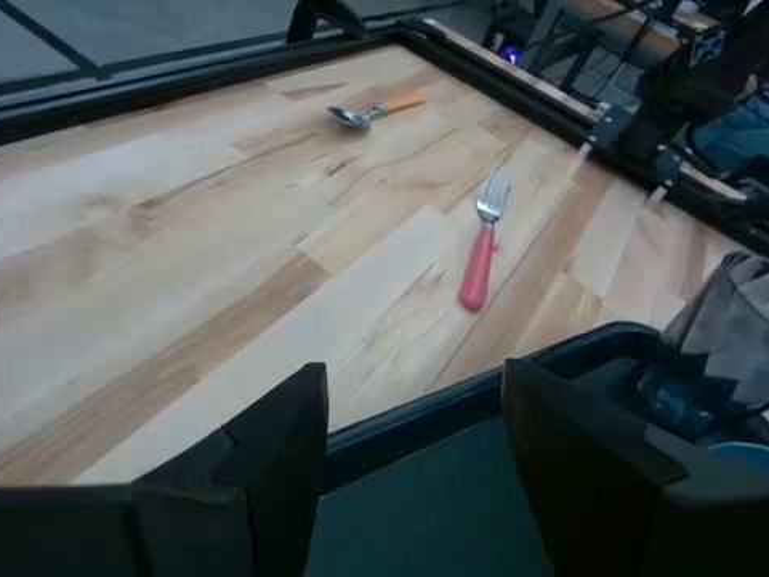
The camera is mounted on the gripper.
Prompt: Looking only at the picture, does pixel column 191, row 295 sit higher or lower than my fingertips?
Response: Higher

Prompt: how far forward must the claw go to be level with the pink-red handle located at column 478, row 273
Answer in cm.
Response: Around 31.0 centimeters

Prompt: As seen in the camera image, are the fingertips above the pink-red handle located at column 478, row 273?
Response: No

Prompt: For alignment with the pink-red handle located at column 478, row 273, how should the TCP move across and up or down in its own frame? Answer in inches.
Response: Right: 3.1 inches, down: 2.9 inches

